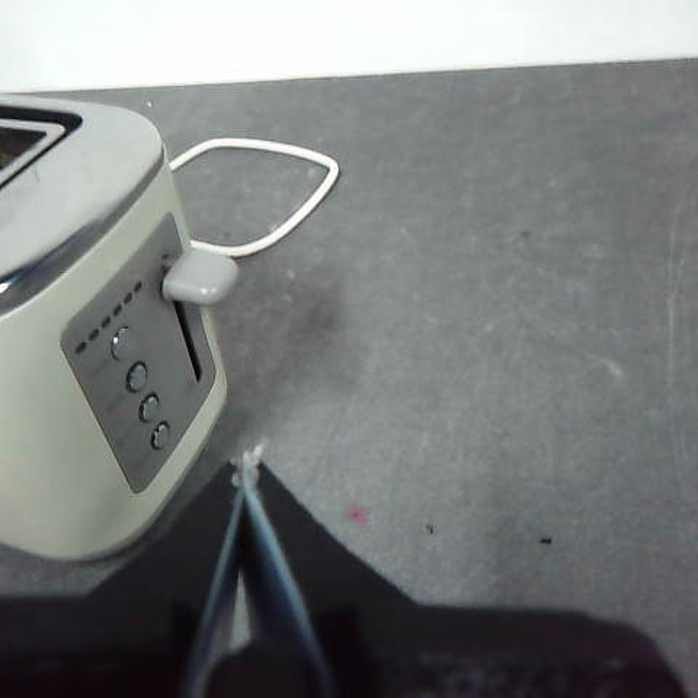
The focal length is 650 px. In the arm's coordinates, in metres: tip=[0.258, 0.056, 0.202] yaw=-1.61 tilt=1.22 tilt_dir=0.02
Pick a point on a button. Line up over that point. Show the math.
Button: at (121, 343)
Spot straight below the gripper: below the picture
Gap right in the picture ≈ -0.064 m
Gap up in the picture ≈ 0.118 m
Picture right, in the arm's axes = (cos(yaw), sin(yaw)) = (cos(-1.61), sin(-1.61)) = (-0.039, -0.999)
Picture up, in the arm's axes = (-sin(yaw), cos(yaw)) = (0.999, -0.039)
Move = gap right × picture right + gap up × picture up = -0.064 × (-0.039, -0.999) + 0.118 × (0.999, -0.039) = (0.120, 0.059) m
New position = tip + move = (0.258, 0.056) + (0.120, 0.059) = (0.378, 0.115) m
Length of the move = √(0.120² + 0.059²) = 0.134 m
Lined up to begin with (within 0.02 m)? 0.134 ≥ 0.02, so no
